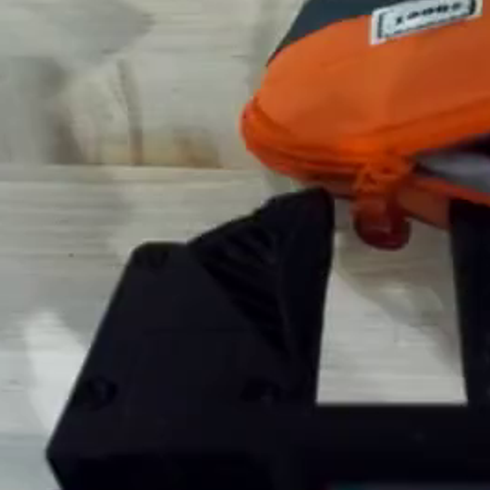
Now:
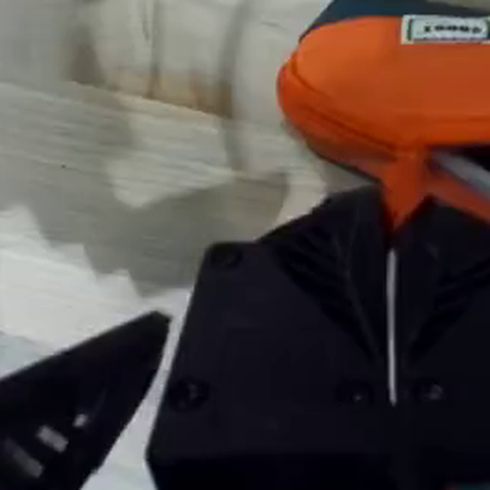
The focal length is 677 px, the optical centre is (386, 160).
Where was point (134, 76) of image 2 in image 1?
[116, 146]
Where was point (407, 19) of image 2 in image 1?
[377, 14]
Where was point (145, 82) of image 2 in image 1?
[128, 149]
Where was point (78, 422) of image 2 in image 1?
moved
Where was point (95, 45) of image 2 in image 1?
[70, 121]
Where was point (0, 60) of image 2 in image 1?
out of view
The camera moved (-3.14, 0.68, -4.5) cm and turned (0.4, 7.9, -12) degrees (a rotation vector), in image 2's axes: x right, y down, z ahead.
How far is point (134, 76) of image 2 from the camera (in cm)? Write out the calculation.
Match in image 1: (116, 146)
Lens distortion: small
Corrected for the turn = (116, 146) rotated by (-0.4, -7.9, 12) degrees = (11, 80)
Shift in x = 11 - 134 = -123 px
Pixels from centre = 11 - 386 = -375 px
Depth = (focal length * move right - pixels from centre * move ahead) / shift = (677 * (-3.14) - (-375) * (-4.5)) / (-123) = (-2125.78 - 1687.5) / (-123) = -3813.28 / (-123) = 31.0 cm
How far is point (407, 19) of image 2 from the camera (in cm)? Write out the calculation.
Match in image 1: (377, 14)
Lens distortion: small
Corrected for the turn = (377, 14) rotated by (-0.4, -7.9, 12) degrees = (314, 9)
Shift in x = 314 - 407 = -93 px
Pixels from centre = 314 - 386 = -72 px
Depth = (focal length * move right - pixels from centre * move ahead) / shift = (677 * (-3.14) - (-72) * (-4.5)) / (-93) = (-2125.78 - 324) / (-93) = -2449.78 / (-93) = 26.3 cm
